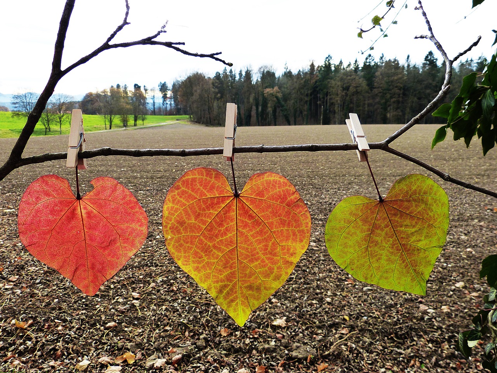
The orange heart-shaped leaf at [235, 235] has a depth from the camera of 0.209 m.
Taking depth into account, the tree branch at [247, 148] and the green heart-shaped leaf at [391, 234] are 0.106 m apart.
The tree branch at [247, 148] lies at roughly 0.186 m from the camera.
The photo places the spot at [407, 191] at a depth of 0.212 m.
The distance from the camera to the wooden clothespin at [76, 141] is 0.203 m.
